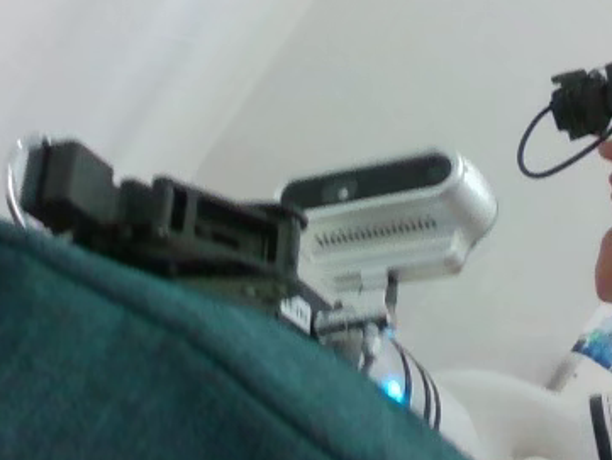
depth of pixel (x=512, y=58)
[m] Reply in plain English.
Answer: Estimated at 1.64 m.
how far away is pixel (x=361, y=17) from the camera in this shot
[m] Reply in plain English.
Answer: It's about 1.66 m away.
Pixel (x=361, y=17) and pixel (x=258, y=133): distance (m)? Reply in plain English.
Answer: That's roughly 0.25 m.
Let me know the depth of pixel (x=521, y=231). [m] Reply in plain English.
Answer: Somewhere near 1.63 m.
depth of pixel (x=429, y=313)
[m] Reply in plain English.
Answer: About 1.63 m from the camera.
Distance of pixel (x=258, y=133) from camera < 0.8 m?
Answer: No
